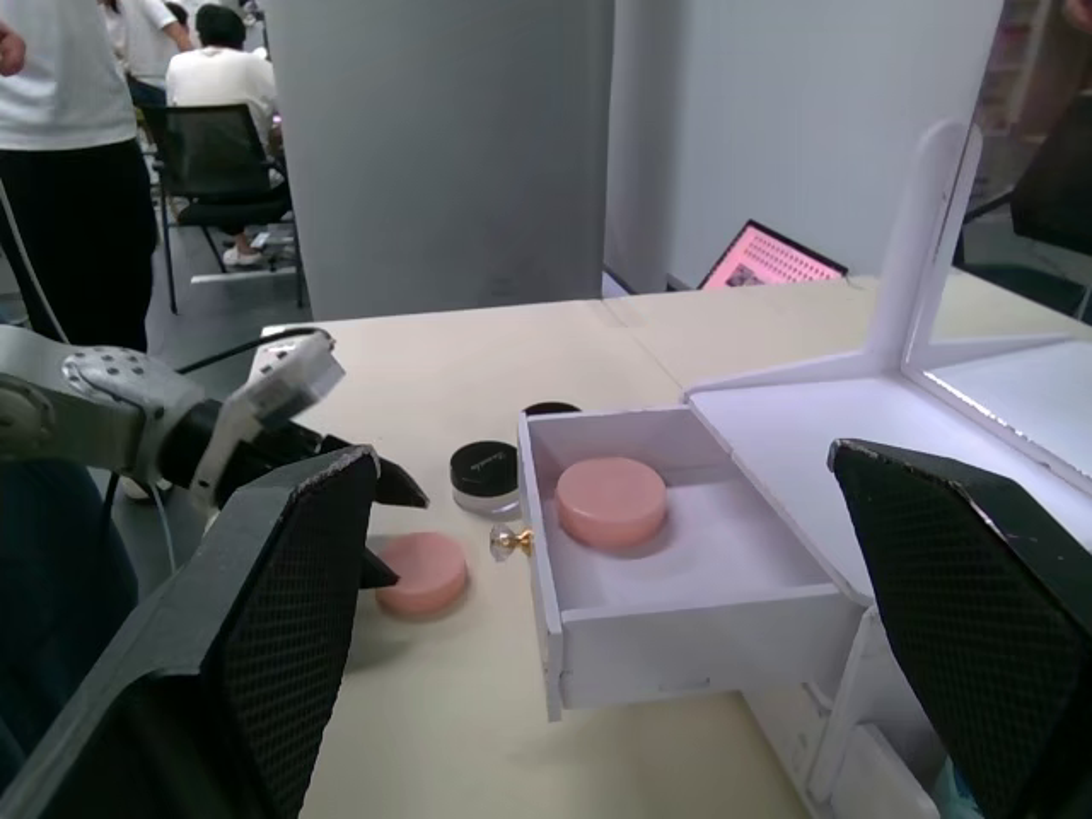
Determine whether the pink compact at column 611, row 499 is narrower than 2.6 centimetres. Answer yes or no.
No

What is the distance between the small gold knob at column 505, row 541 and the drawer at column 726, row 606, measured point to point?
10.5 centimetres

